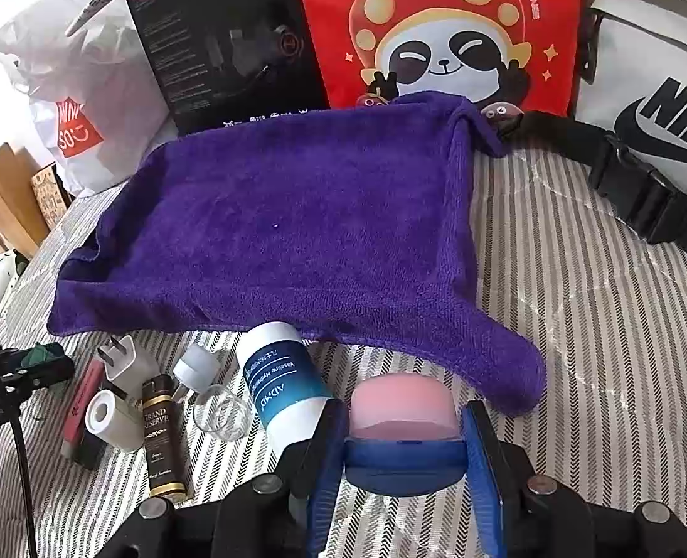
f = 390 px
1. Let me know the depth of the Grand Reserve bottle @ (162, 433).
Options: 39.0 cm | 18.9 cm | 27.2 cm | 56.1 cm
18.9 cm
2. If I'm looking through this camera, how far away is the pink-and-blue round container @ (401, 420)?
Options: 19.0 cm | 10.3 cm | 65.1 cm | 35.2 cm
10.3 cm
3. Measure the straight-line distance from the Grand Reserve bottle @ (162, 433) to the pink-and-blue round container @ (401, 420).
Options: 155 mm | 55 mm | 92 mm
155 mm
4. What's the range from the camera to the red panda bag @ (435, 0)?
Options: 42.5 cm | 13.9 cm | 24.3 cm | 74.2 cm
24.3 cm
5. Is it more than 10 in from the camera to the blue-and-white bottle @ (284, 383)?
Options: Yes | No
No
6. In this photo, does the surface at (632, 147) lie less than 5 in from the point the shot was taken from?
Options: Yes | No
No
